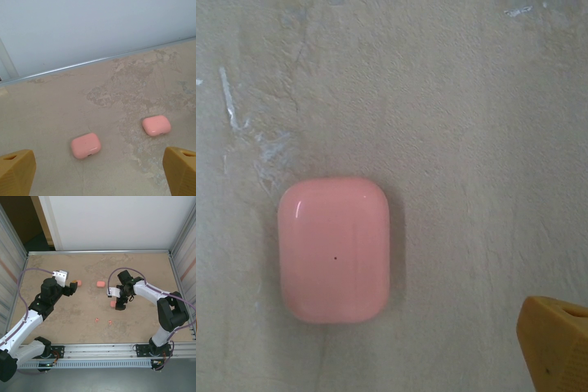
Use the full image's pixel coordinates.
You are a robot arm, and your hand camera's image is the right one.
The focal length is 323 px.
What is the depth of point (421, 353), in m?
0.153
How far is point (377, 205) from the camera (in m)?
0.130
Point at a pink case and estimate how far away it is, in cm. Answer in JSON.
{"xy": [333, 249], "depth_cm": 13.0}
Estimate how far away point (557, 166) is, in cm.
14.8
